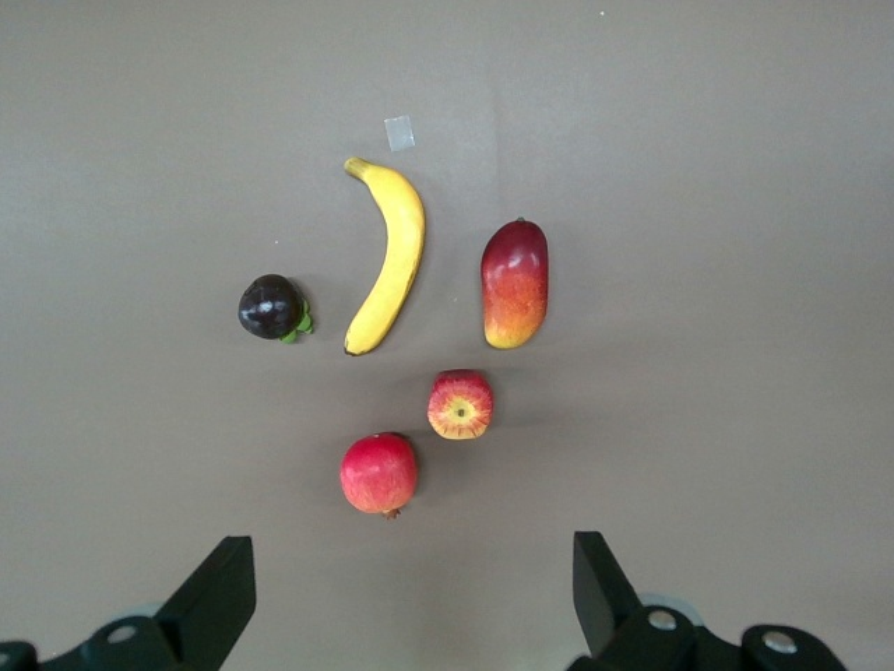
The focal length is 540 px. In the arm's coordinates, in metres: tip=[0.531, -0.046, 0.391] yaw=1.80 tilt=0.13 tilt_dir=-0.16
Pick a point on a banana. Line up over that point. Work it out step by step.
Banana: at (393, 252)
Going straight down, the gripper lands at: (460, 322)
Gap right in the image ≈ -0.062 m
Gap up in the image ≈ 0.074 m
Image right, in the arm's axes = (cos(yaw), sin(yaw)) = (cos(1.80), sin(1.80)) = (-0.227, 0.974)
Image up, in the arm's axes = (-sin(yaw), cos(yaw)) = (-0.974, -0.227)
Move = gap right · image right + gap up · image up = -0.062 · (-0.227, 0.974) + 0.074 · (-0.974, -0.227) = (-0.058, -0.077) m
New position = tip + move = (0.531, -0.046) + (-0.058, -0.077) = (0.473, -0.123) m
Length of the move = √((-0.058)² + (-0.077)²) = 0.096 m
Lined up to begin with (within 0.02 m)? 0.096 ≥ 0.02, so no
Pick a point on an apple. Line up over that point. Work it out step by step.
Apple: at (460, 404)
Going straight down, the gripper lands at: (460, 322)
Gap right in the image ≈ 0.001 m
Gap up in the image ≈ -0.068 m
Image right, in the arm's axes = (cos(yaw), sin(yaw)) = (cos(1.80), sin(1.80)) = (-0.227, 0.974)
Image up, in the arm's axes = (-sin(yaw), cos(yaw)) = (-0.974, -0.227)
Move = gap right · image right + gap up · image up = 0.001 · (-0.227, 0.974) + (-0.068) · (-0.974, -0.227) = (0.066, 0.016) m
New position = tip + move = (0.531, -0.046) + (0.066, 0.016) = (0.597, -0.030) m
Length of the move = √(0.066² + 0.016²) = 0.068 m
Lined up to begin with (within 0.02 m)? 0.068 ≥ 0.02, so no
